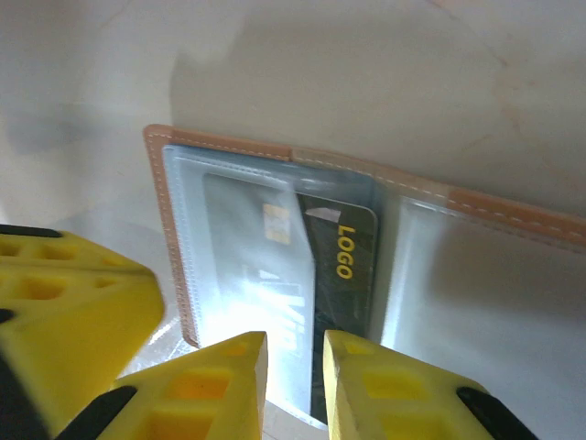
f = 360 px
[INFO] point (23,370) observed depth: 3.0in
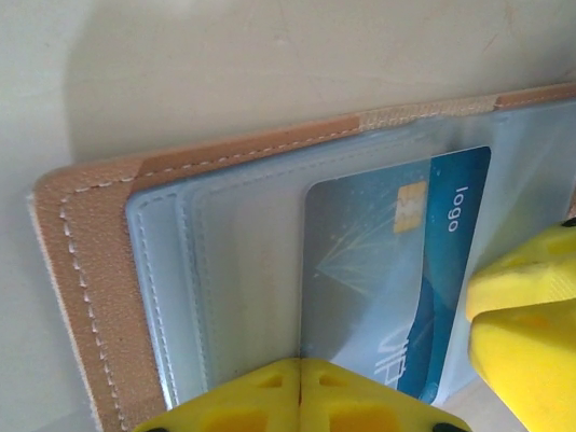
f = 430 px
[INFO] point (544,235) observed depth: 4.8in
